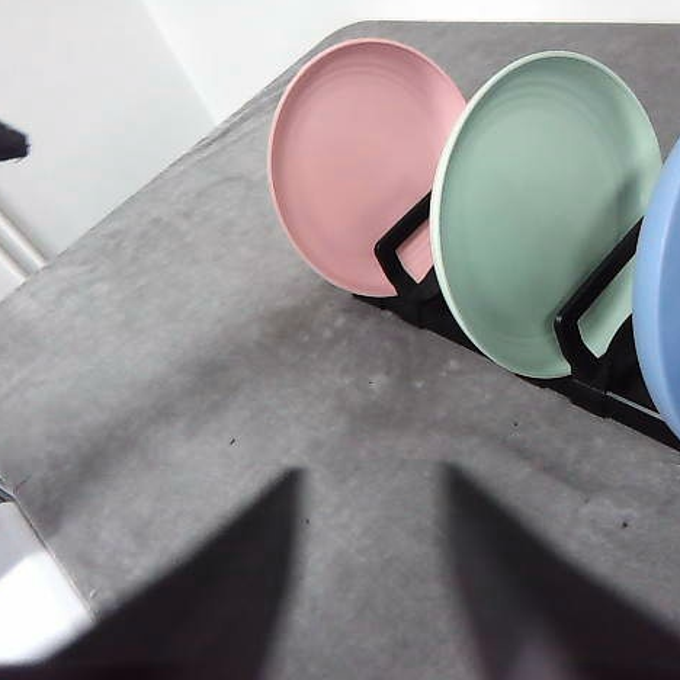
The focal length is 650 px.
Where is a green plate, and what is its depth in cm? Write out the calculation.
Location: (549, 164)
Endpoints: (471, 337), (598, 63)
Span in pixels = √((598 − 471)² + (337 − 63)²) = 302 px
Real span ≈ 18.9 cm
Depth = focal length × real span ÷ span in pixels = 650 × 18.9 ÷ 302 = 40.7 cm
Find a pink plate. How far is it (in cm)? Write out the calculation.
Location: (365, 116)
Endpoints: (311, 265), (395, 42)
Span in pixels = √((395 − 311)² + (265 − 42)²) = 238 px
Real span ≈ 18.8 cm
Depth = focal length × real span ÷ span in pixels = 650 × 18.8 ÷ 238 = 51.3 cm
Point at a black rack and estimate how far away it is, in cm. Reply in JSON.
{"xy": [605, 385], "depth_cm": 41.3}
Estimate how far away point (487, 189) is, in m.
0.40
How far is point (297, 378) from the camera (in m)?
0.55
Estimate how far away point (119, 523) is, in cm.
51.6
